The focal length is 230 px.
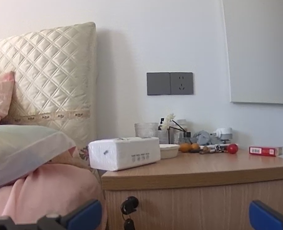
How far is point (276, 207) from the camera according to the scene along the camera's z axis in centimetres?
36.7

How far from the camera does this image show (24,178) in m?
0.410

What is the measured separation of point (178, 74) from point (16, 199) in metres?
0.705

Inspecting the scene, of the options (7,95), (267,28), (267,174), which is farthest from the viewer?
(267,28)

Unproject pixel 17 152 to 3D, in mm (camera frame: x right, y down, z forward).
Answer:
(-252, 66, 409)

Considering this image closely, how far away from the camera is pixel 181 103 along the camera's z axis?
2.790ft

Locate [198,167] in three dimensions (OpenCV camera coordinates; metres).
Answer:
(0.111, 0.101, 0.429)

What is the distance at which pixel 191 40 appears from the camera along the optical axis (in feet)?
2.833

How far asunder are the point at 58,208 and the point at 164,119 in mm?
478

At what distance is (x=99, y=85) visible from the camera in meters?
0.860

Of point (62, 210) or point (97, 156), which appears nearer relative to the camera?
point (62, 210)

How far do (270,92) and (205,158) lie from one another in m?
0.491

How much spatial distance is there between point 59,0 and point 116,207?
0.910 meters

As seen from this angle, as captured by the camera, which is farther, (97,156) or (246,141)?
(246,141)

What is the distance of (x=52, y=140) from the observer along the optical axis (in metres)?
0.507

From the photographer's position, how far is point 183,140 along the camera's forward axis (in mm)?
764

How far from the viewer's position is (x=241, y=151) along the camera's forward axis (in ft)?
2.096
